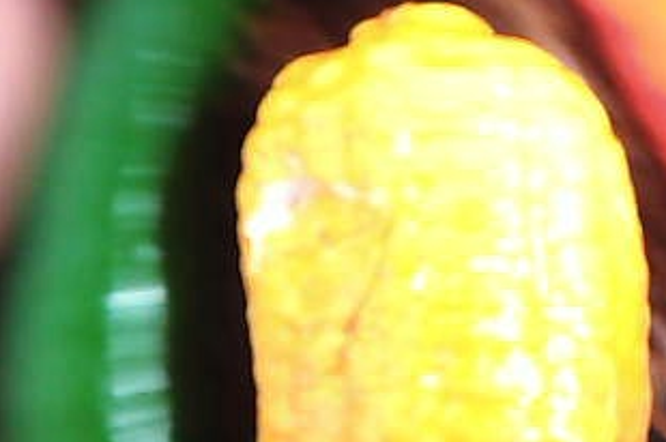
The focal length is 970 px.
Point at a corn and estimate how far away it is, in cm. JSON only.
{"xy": [447, 374], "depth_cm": 8.8}
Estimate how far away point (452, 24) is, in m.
0.104
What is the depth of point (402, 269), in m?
0.090
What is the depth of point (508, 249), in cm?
9.1
